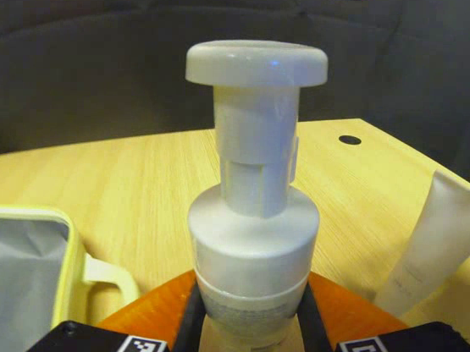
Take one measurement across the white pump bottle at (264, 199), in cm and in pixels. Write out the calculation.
Real size ≈ 4.3 cm
Edge pixels: (196, 199), (309, 199)
Apparent size = 309 - 196 = 113 px
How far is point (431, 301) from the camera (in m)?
0.211
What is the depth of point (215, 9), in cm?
47.4
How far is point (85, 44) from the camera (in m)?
0.439
